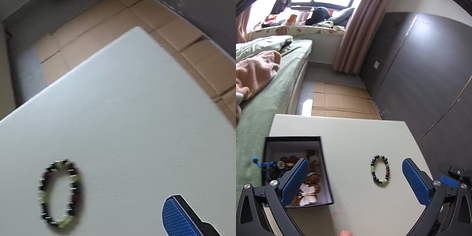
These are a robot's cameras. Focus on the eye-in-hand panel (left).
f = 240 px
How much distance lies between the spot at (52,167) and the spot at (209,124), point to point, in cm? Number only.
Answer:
17.4
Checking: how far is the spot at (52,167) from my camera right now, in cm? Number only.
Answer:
25.5
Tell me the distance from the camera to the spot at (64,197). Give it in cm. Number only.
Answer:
23.3
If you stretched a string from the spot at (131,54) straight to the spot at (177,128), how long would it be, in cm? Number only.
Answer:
12.1
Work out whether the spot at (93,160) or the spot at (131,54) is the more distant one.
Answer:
spot at (131,54)
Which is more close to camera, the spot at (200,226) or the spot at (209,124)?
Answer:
spot at (200,226)
